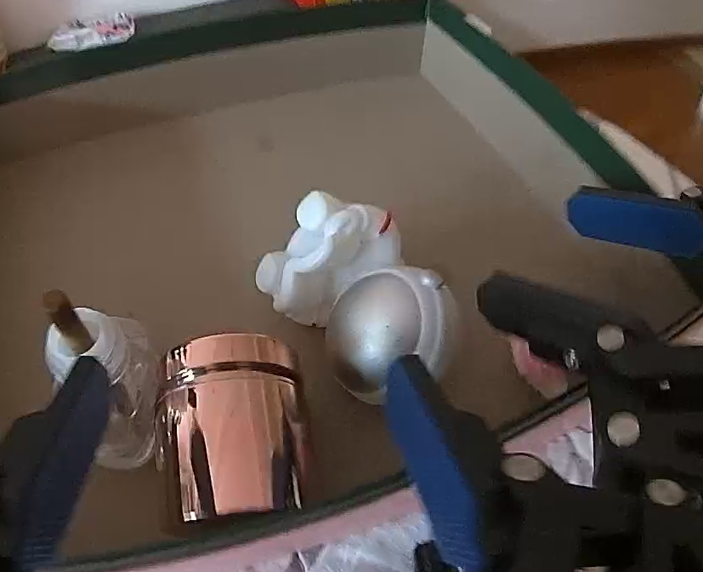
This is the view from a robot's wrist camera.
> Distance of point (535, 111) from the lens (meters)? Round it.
0.23 meters or so.
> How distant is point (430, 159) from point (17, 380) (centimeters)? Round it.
It comes to 22 centimeters.
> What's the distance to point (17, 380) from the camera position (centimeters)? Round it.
That's 17 centimeters.
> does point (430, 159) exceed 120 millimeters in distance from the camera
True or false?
True.
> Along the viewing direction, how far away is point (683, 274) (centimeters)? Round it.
It's about 18 centimeters away.
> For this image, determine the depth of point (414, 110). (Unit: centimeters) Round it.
Roughly 29 centimeters.
